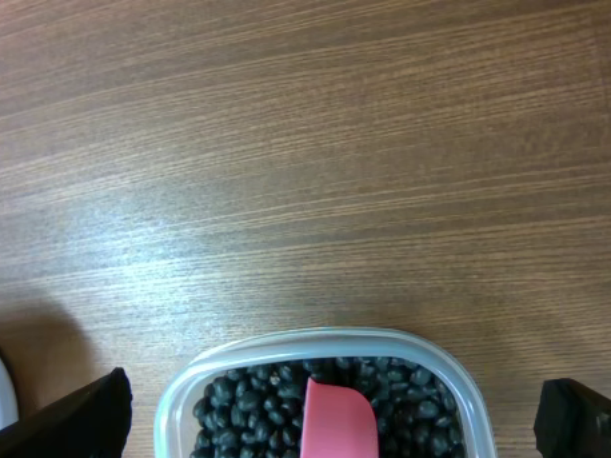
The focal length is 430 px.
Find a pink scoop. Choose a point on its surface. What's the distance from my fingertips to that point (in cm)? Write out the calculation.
Where the fingertips would meet: at (340, 398), depth ≈ 9.5 cm
Pink scoop: at (340, 431), depth ≈ 19.3 cm
Ahead = object depth - fingertip depth = 19.3 - 9.5 = 9.8 cm
Right of the fingertips ≈ 0.0 cm
Down from the fingertips ≈ 5.1 cm
Total distance = √(ahead² + right² + down²) = √(9.8² + 0.0² + 5.1²) = 11.0 cm
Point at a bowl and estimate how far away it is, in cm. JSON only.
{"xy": [328, 341], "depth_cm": 19.7}
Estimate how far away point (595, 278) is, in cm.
23.3
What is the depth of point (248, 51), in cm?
28.9
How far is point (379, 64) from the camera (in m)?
0.27
